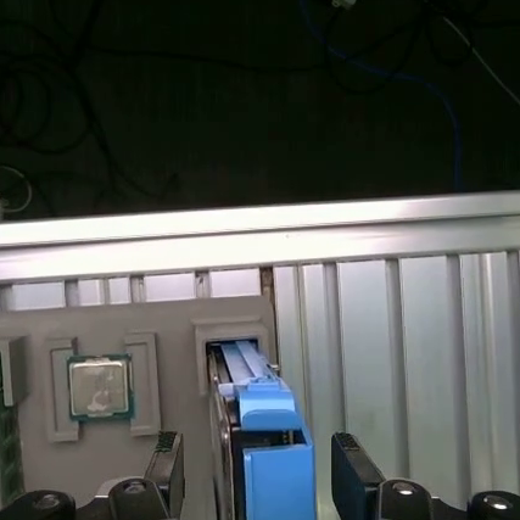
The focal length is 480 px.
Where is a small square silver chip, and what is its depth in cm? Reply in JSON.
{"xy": [100, 387], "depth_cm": 27.3}
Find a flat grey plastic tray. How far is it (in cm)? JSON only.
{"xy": [33, 320], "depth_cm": 28.2}
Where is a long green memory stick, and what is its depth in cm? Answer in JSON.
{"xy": [9, 428], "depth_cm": 26.8}
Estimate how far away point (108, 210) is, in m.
1.12
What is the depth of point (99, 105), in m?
1.12
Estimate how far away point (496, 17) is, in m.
1.16
